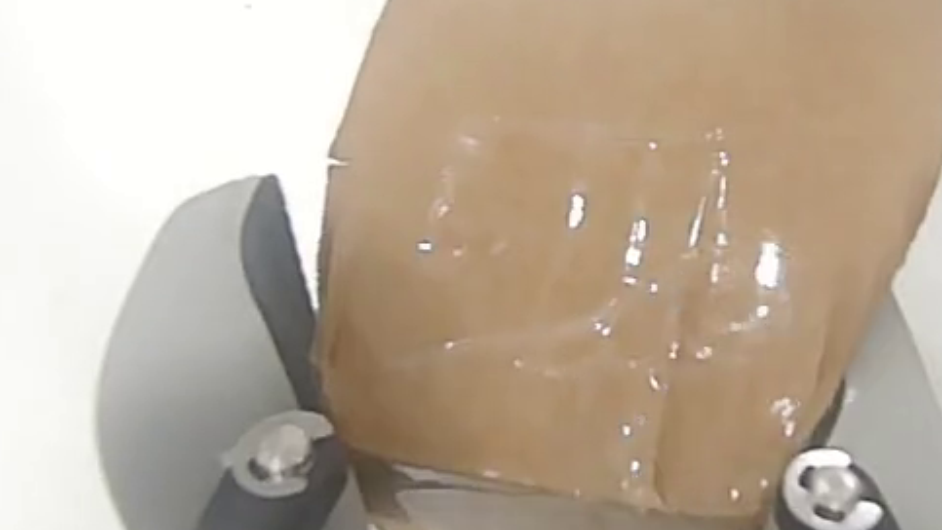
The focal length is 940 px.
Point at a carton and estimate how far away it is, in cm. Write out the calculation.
Position in the image: (634, 186)
Endpoints: (320, 241), (892, 281)
Size in the image = √((892 − 320)² + (281 − 241)²) = 573 px
Physical size ≈ 6.9 cm
Distance = focal length × physical size / size in the image = 940 × 6.9 / 573 = 11.3 cm
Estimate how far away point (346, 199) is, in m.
0.12
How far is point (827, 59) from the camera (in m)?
0.12
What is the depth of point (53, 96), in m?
0.25
